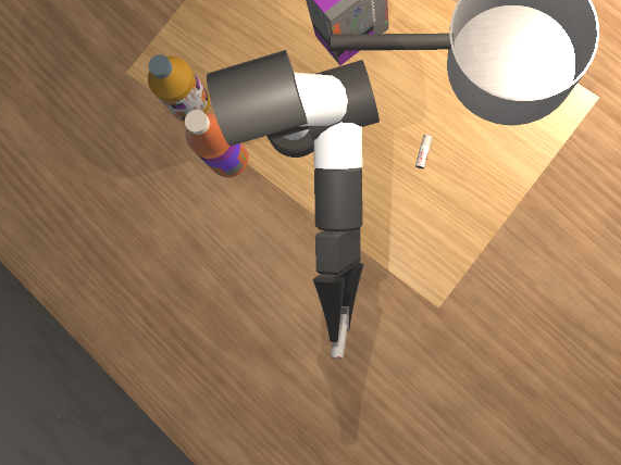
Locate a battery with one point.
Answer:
(423, 151)

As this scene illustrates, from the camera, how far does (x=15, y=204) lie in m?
1.172

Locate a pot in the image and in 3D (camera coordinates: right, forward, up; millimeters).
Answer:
[507, 45], at (300, 1110, 286)

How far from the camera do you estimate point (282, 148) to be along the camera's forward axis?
1096 millimetres

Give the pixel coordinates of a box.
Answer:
(347, 8)

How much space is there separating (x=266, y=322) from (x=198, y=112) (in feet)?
1.081

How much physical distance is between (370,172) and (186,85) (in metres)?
0.299

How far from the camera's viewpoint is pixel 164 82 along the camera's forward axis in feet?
3.388

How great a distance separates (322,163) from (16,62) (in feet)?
2.280

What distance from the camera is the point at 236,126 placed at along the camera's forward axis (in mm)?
642

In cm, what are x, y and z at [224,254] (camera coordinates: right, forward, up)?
(-13.1, 111.6, -3.4)

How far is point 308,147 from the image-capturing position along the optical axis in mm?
1093

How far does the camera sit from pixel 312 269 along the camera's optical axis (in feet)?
3.594

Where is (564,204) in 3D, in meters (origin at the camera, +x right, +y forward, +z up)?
(0.373, 1.065, 0.041)

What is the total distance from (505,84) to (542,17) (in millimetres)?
120

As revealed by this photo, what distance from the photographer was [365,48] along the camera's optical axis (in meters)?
1.005

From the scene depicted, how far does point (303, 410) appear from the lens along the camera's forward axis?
106.3 cm
